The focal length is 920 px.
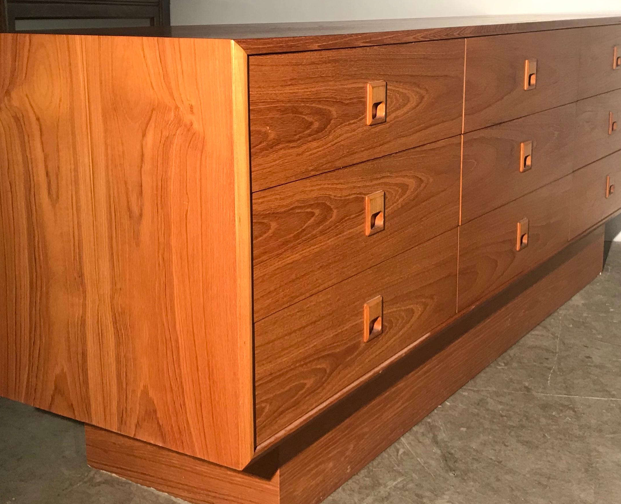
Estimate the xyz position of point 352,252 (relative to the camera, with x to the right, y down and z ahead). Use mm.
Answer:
(62, 0, 1342)

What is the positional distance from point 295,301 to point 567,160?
3.82ft

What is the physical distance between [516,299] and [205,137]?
3.94ft

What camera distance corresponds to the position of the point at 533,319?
2230 mm

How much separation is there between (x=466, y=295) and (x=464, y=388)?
254 millimetres

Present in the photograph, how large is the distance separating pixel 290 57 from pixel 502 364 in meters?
1.09

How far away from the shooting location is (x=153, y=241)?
1191mm

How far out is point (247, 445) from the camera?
1.18m

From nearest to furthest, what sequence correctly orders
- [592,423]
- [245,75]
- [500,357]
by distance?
[245,75]
[592,423]
[500,357]

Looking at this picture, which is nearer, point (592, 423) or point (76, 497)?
point (76, 497)

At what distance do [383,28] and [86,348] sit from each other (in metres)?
0.87

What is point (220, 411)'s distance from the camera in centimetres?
119

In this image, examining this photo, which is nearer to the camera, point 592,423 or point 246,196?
point 246,196

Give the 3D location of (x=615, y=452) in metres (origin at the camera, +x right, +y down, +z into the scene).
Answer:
(0.53, 0.35, 1.61)

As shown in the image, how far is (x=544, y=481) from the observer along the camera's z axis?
151 centimetres

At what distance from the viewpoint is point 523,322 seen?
2.18 meters

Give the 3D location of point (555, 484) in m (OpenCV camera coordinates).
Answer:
(0.40, 0.38, 1.50)

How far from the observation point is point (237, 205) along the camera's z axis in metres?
1.10

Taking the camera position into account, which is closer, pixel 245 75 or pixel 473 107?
pixel 245 75

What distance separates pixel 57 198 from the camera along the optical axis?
1.27 meters

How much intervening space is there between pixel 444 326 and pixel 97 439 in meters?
0.63

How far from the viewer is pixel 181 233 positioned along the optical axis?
3.81 ft

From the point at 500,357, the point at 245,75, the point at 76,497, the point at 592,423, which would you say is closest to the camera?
the point at 245,75
